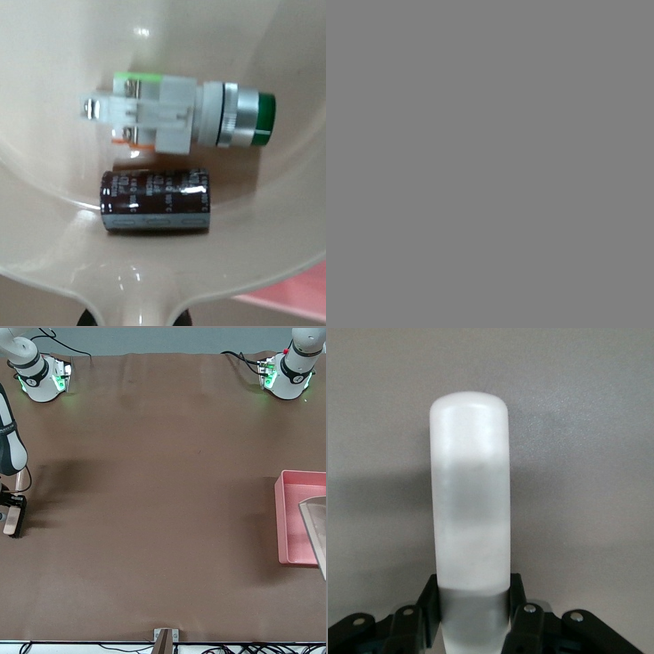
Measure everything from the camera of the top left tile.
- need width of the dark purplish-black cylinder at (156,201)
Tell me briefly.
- 1.2 in wide.
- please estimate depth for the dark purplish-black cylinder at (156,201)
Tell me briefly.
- Somewhere near 6.8 in.
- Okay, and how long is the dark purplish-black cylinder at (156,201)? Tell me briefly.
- About 2.2 in.
